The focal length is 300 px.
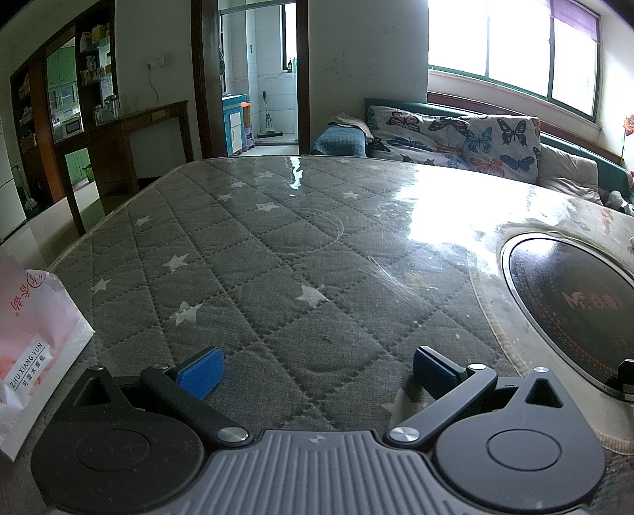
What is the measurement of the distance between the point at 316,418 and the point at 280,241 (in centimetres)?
16.9

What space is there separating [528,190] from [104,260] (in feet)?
2.168

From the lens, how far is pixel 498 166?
4.717 ft

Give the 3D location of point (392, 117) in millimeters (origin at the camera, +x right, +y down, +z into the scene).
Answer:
(434, -955, 1500)

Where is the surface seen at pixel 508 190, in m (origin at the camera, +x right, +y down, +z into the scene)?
(0.330, -0.156, 0.415)

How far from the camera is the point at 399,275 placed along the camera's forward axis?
22.2 centimetres

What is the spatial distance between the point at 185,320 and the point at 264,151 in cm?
332.3

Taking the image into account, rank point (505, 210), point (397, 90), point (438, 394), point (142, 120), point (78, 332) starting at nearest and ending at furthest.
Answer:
point (438, 394), point (78, 332), point (505, 210), point (142, 120), point (397, 90)

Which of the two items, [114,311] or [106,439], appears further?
[114,311]

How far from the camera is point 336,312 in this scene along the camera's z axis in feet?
0.630

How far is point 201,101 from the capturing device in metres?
1.794

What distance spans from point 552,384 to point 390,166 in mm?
451

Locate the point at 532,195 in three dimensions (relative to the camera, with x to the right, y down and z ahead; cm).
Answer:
(38.4, -15.3, 40.9)

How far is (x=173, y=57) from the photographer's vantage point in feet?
5.094

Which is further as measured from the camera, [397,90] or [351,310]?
[397,90]

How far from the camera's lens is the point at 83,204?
224.2 cm

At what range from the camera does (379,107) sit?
152.5 cm

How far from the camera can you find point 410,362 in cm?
15.9

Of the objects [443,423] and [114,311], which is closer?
[443,423]

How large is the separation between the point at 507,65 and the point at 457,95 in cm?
72.0

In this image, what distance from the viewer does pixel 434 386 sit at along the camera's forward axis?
0.399 feet

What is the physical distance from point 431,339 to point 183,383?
0.142 meters

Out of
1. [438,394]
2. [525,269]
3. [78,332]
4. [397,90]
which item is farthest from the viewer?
[397,90]
